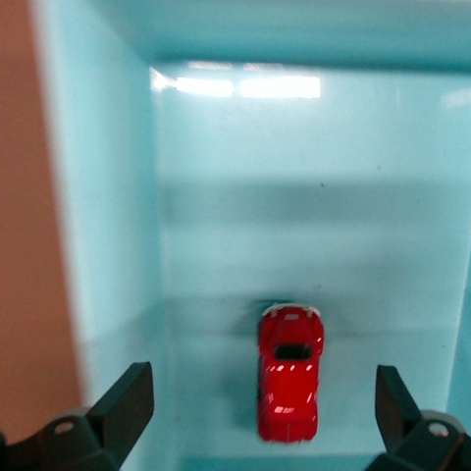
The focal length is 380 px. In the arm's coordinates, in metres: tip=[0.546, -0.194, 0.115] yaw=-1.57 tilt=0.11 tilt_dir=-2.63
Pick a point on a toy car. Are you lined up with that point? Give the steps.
Toy car: pixel (291, 339)
Where the gripper would land: (267, 286)
Gap right in the image ≈ 0.014 m
Gap up in the image ≈ -0.018 m
Image right, in the arm's axes = (cos(yaw), sin(yaw)) = (cos(-1.57), sin(-1.57)) = (0.001, -1.000)
Image up, in the arm's axes = (-sin(yaw), cos(yaw)) = (1.000, 0.001)
Move = gap right * image right + gap up * image up = 0.014 * (0.001, -1.000) + (-0.018) * (1.000, 0.001) = (-0.018, -0.014) m
Goal = tip + move = (0.546, -0.194) + (-0.018, -0.014) = (0.528, -0.208) m
Distance to move = sqrt((-0.018)^2 + (-0.014)^2) = 0.023 m
Lined up (within 0.02 m)? 0.023 >= 0.02, so no
